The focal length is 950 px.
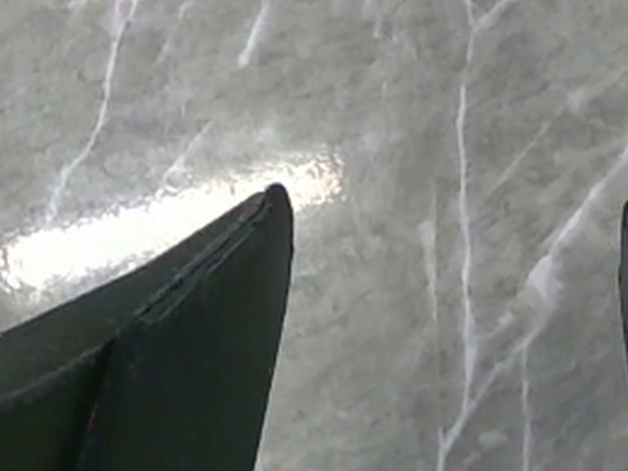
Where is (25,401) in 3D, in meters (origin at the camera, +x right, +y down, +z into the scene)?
(-0.021, 0.012, 0.077)

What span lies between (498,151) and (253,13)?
0.100 metres

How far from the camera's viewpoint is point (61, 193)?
1.119ft

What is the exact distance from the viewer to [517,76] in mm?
333

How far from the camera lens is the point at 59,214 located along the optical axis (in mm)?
341

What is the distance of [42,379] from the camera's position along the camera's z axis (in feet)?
0.271

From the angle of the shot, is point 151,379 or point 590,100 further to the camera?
point 590,100

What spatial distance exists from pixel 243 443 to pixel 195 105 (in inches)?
8.72

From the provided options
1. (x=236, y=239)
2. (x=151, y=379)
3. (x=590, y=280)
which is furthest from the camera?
(x=590, y=280)

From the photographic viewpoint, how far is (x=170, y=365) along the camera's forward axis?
4.03 inches

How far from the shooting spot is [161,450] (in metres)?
0.102

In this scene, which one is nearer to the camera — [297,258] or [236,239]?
[236,239]

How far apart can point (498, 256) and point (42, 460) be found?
0.268 metres

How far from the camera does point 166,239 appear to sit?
0.339 m

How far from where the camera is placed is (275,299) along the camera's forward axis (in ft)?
0.477

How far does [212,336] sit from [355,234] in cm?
22.2

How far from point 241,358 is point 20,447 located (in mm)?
54

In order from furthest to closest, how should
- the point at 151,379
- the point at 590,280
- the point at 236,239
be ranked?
the point at 590,280
the point at 236,239
the point at 151,379

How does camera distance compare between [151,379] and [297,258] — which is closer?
[151,379]

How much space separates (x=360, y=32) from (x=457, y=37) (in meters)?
0.035

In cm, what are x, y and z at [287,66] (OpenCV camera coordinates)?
(-0.9, -6.0, 33.8)

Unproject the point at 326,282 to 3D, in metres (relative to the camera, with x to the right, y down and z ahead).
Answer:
(0.005, 0.016, 0.335)

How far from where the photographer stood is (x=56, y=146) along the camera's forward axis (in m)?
0.342
